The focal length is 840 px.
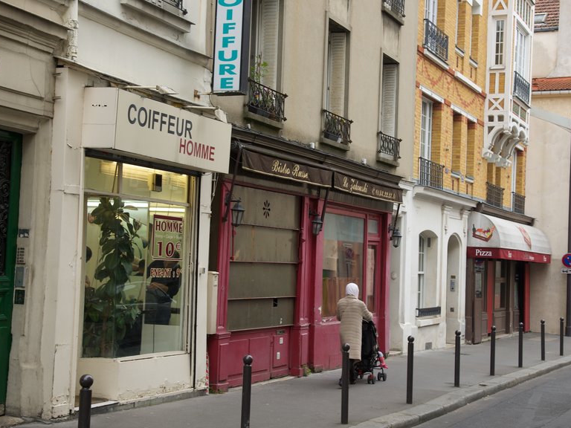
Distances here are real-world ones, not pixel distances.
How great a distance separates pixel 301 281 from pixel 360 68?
183 inches

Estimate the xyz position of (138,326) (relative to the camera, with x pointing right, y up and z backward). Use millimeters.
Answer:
(-1844, -1415, -10523)

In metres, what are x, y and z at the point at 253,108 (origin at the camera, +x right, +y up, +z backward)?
(-0.48, 1.60, -12.63)

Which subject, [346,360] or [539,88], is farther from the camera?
[539,88]

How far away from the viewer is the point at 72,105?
8.93m

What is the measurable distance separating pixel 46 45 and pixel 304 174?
5.76 m

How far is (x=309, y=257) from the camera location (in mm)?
14745

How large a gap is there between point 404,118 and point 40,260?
453 inches

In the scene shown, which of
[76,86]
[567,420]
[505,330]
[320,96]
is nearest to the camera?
[76,86]

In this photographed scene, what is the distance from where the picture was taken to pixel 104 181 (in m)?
9.82

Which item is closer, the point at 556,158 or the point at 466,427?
the point at 466,427

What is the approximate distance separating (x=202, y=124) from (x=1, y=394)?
4.07 m

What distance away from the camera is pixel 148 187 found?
34.8 ft

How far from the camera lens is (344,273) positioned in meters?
16.4

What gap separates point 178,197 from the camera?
11.1 meters

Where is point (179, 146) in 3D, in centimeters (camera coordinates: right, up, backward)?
(-129, 83, -1022)

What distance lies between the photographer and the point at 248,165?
1204 centimetres

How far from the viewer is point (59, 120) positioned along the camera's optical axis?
28.9 ft

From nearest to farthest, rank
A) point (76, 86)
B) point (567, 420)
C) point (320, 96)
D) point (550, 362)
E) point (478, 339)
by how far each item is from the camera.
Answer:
point (76, 86) → point (567, 420) → point (320, 96) → point (550, 362) → point (478, 339)

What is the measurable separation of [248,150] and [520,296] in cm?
2025

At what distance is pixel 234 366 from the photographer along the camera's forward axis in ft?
40.3

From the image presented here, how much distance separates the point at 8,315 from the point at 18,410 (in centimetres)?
98

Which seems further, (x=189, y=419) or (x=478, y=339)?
(x=478, y=339)
